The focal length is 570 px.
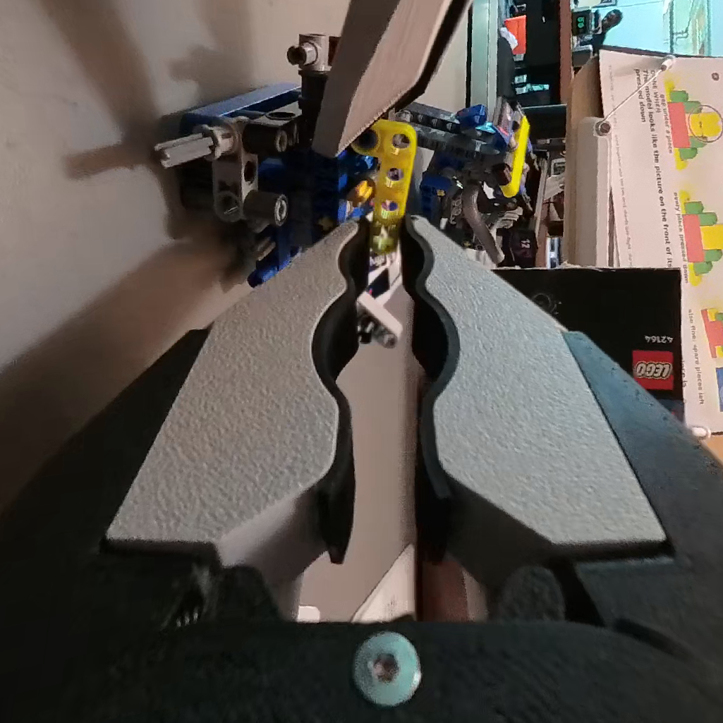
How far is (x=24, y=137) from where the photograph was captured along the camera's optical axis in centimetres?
9.5

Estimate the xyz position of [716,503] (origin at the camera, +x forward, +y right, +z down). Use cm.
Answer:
(7.0, 4.3, 1.6)

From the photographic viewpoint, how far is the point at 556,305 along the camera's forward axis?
0.311 m

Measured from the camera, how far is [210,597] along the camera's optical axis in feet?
0.215

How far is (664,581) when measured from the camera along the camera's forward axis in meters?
0.063

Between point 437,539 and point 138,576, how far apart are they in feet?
0.978

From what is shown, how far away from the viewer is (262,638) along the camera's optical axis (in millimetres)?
57

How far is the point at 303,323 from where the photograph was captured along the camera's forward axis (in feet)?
0.316

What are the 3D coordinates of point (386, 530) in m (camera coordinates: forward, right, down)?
(0.301, 0.013, 0.081)

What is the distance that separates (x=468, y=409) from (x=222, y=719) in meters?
0.045

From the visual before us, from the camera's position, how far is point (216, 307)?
5.92 inches

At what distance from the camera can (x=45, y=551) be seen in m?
0.068

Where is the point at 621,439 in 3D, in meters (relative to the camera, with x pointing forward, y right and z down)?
(0.077, 0.035, 0.010)

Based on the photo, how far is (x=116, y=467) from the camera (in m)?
0.076
